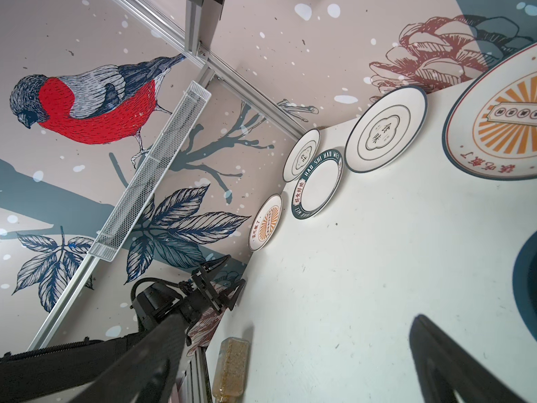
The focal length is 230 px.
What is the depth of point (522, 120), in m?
0.26
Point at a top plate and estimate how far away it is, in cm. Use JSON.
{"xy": [303, 150], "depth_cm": 72.0}
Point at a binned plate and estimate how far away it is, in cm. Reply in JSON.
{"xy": [535, 120], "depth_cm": 24.7}
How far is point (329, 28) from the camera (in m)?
0.42
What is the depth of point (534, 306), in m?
0.14
